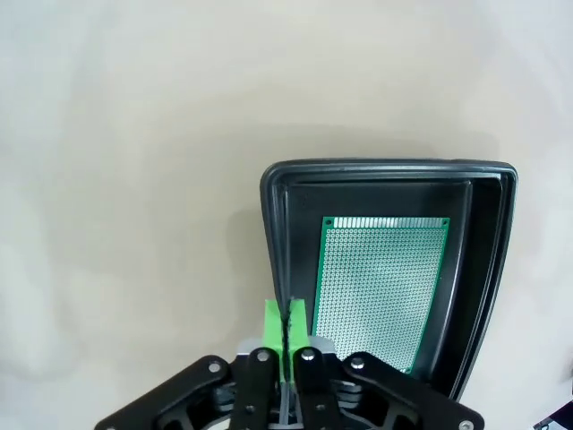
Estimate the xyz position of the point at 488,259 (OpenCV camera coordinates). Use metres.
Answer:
(0.110, 0.022, 0.152)

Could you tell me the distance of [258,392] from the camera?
8.9cm

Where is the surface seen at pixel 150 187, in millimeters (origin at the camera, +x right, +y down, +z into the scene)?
(-72, -16, 161)

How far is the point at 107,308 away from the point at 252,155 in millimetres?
132

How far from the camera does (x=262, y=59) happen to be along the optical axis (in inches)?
5.81

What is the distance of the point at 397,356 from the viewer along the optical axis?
18.8 centimetres

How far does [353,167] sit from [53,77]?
0.562 feet

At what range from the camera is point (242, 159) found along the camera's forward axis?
161 mm

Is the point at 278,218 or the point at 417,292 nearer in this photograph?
the point at 278,218

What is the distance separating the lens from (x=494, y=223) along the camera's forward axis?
0.477ft

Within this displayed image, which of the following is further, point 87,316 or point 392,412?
point 87,316

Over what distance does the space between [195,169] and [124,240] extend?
0.059 metres

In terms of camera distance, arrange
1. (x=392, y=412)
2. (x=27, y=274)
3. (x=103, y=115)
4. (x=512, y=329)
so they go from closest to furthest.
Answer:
(x=392, y=412) < (x=103, y=115) < (x=27, y=274) < (x=512, y=329)

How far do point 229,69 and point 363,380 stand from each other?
0.483 feet

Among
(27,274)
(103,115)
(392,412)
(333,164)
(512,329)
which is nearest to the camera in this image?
(392,412)

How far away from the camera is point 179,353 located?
7.51 inches

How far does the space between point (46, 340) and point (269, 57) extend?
247 mm

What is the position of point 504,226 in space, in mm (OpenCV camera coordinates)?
(112, 4, 140)

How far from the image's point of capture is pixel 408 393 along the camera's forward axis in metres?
0.084

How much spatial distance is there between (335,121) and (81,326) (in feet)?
0.679

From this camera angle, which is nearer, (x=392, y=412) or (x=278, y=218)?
(x=392, y=412)

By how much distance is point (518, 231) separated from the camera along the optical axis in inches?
7.41

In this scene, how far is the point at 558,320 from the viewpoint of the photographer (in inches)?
8.73
